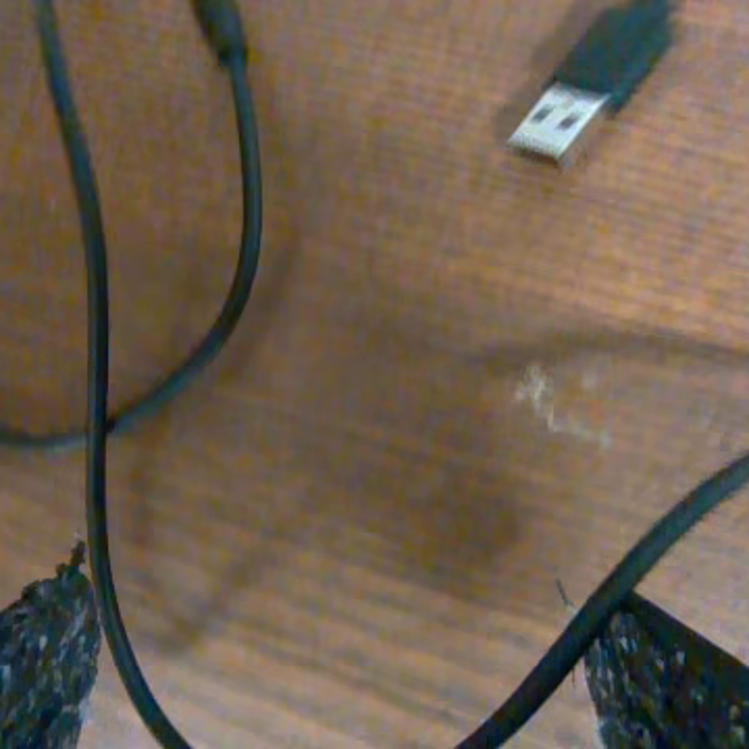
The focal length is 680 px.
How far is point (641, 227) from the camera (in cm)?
12.0
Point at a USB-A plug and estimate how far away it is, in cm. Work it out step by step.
Location: (614, 55)
Endpoints: (567, 56), (625, 101)
Size in pixels = sqrt((625 - 567)^2 + (101 - 56)^2) = 73 px
True size ≈ 1.4 cm
Depth = focal length * true size / size in pixels = 680 * 1.4 / 73 = 13.0 cm
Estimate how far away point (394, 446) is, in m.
0.125
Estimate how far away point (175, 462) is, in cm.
13.3
